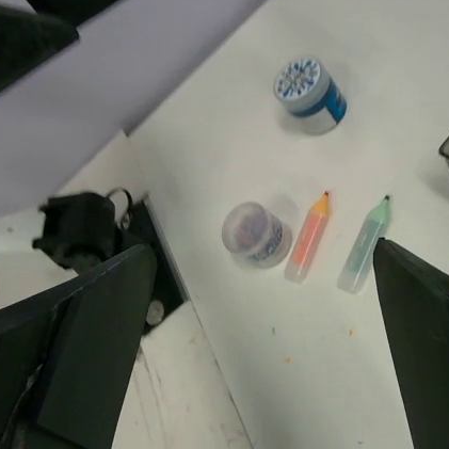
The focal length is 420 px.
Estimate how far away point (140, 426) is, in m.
0.467
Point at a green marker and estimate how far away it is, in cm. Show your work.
Position in the image: (357, 265)
Edge pixels: (346, 291), (387, 195)
Size in pixels = √((387 − 346)² + (291 − 195)²) = 104 px
True size ≈ 10.6 cm
Distance = focal length × true size / size in pixels = 420 × 10.6 / 104 = 42.8 cm
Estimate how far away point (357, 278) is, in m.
0.413
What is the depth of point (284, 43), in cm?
63.4
